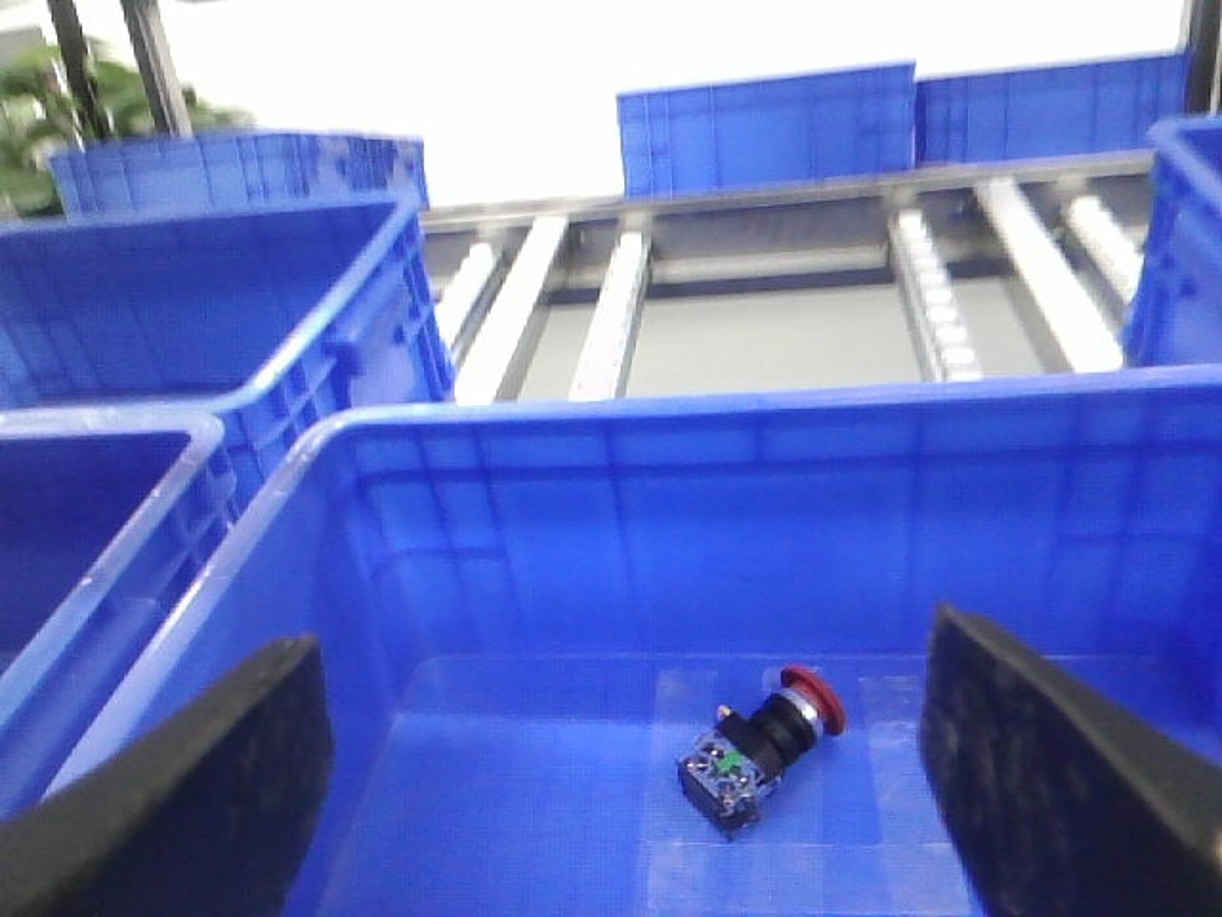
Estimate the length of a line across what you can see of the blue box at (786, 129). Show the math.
True span ≈ 41.6 cm
Edge pixels: (623, 147), (912, 116)
Apparent span = √((912 − 623)² + (147 − 116)²) = 291 px
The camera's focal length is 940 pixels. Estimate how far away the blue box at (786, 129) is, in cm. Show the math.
Distance from the camera = focal length × true span ÷ apparent span = 940 × 41.6 ÷ 291 = 134.4 cm
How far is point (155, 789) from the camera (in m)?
0.080
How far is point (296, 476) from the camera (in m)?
0.424
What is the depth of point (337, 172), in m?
1.615
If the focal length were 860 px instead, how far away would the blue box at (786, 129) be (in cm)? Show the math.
Distance from the camera = focal length × true span ÷ apparent span = 860 × 41.6 ÷ 291 = 122.9 cm
